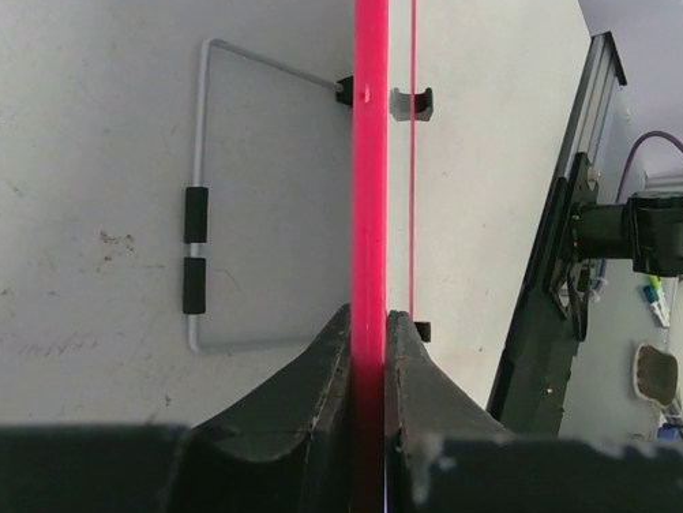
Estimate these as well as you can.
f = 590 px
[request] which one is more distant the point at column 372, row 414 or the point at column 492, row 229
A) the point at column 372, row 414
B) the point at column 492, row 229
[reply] B)
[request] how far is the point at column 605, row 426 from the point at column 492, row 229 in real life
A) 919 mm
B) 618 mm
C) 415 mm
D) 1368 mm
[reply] C)
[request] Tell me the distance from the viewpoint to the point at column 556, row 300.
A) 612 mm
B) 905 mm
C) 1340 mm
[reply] A)
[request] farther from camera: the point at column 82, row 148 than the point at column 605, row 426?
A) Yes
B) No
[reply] B)
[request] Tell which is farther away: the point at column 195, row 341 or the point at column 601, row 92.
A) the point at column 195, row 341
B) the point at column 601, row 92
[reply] B)
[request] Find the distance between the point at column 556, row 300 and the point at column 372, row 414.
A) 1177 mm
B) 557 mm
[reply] B)
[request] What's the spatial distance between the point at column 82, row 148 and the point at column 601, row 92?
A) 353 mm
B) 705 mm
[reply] B)
